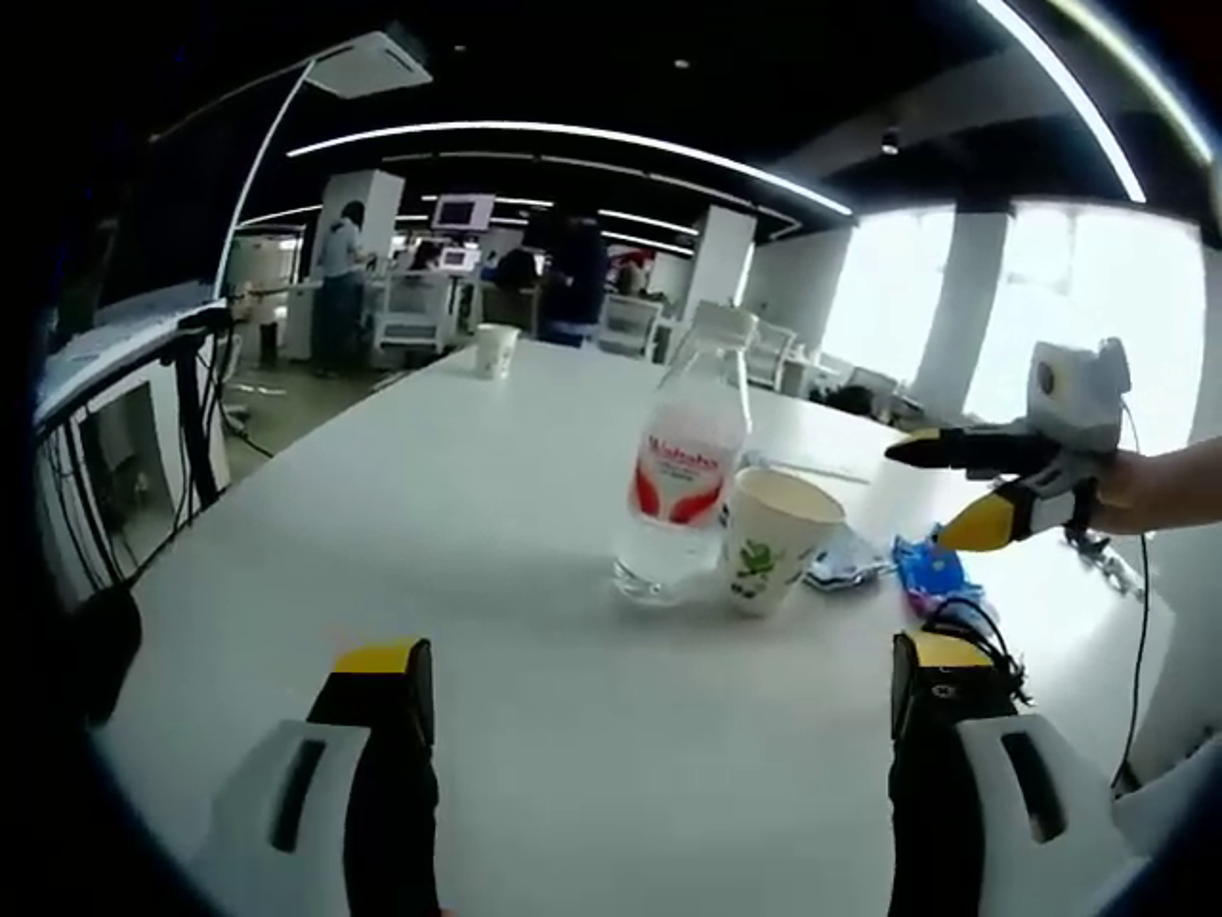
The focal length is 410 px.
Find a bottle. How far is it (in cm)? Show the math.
Pixel: (697, 425)
Opposite edges: (642, 442), (736, 467)
Size in pixels = sqrt((736 - 642)^2 + (467 - 442)^2) = 97 px
True size ≈ 4.9 cm
Depth = focal length * true size / size in pixels = 410 * 4.9 / 97 = 20.7 cm
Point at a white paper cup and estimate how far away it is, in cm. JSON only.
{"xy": [783, 516], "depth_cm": 21.6}
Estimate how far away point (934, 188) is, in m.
2.136
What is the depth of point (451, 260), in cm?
276.5
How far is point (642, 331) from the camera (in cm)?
305.8
